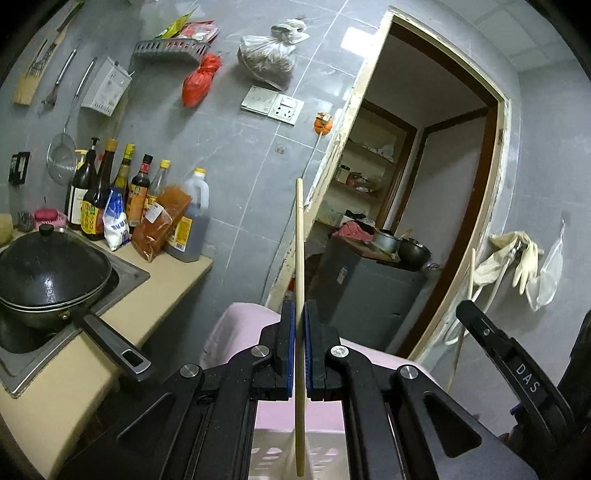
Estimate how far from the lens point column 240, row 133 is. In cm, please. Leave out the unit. 58.2
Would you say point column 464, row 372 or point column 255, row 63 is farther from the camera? point column 464, row 372
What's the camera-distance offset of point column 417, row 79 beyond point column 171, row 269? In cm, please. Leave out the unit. 69.1
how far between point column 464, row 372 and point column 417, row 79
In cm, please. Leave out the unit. 191.6
